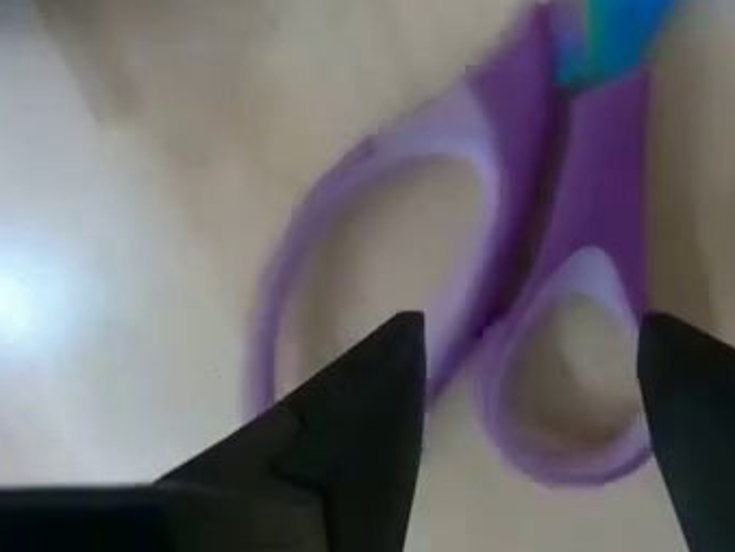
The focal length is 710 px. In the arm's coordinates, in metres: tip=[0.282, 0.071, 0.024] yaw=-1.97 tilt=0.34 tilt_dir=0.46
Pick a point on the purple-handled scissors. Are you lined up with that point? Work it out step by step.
Purple-handled scissors: pixel (509, 277)
Spot straight below the gripper: (556, 311)
Error right in the picture ≈ -0.008 m
Error up in the picture ≈ 0.006 m
Picture right, in the arm's axes = (cos(yaw), sin(yaw)) = (cos(-1.97), sin(-1.97)) = (-0.389, -0.921)
Picture up, in the arm's axes = (-sin(yaw), cos(yaw)) = (0.921, -0.389)
Move = error right * picture right + error up * picture up = -0.008 * (-0.389, -0.921) + 0.006 * (0.921, -0.389) = (0.009, 0.005) m
New position = tip + move = (0.282, 0.071) + (0.009, 0.005) = (0.291, 0.076) m
Length of the move = sqrt(0.009^2 + 0.005^2) = 0.010 m
Lined up (within 0.02 m)? 0.010 < 0.02, so yes
